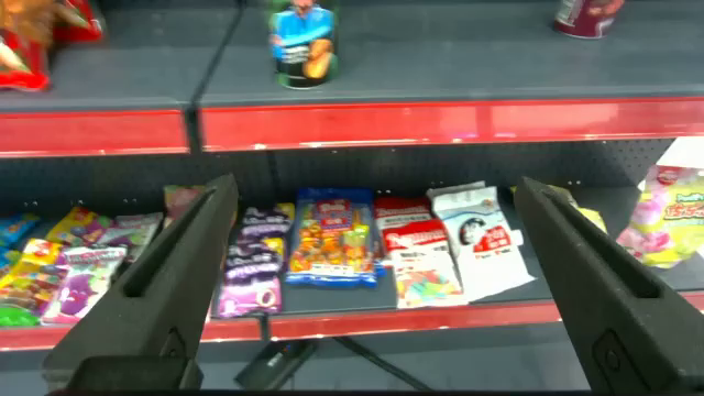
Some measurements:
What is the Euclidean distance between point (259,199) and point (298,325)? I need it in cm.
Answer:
about 30.6 cm
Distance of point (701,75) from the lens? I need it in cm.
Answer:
about 37.2 cm
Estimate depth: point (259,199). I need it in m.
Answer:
about 0.809 m
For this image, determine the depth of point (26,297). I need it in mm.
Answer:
about 680 mm
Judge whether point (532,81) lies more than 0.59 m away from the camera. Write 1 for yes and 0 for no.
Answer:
0
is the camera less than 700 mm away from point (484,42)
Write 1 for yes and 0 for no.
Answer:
1
